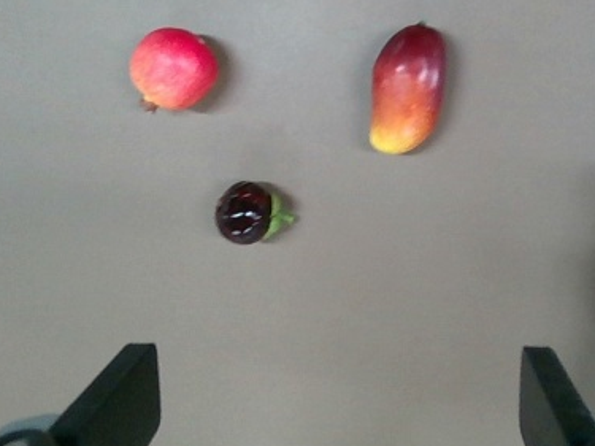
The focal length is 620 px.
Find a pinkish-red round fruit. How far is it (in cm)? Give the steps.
Location: (173, 67)
Edge pixels: (135, 85), (212, 51)
Apparent size = sqrt((212 - 135)^2 + (85 - 51)^2) = 84 px
Physical size ≈ 7.9 cm
Distance = focal length * physical size / apparent size = 620 * 7.9 / 84 = 58.3 cm
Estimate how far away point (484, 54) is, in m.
0.589
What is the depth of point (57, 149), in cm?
67.1
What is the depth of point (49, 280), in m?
0.688
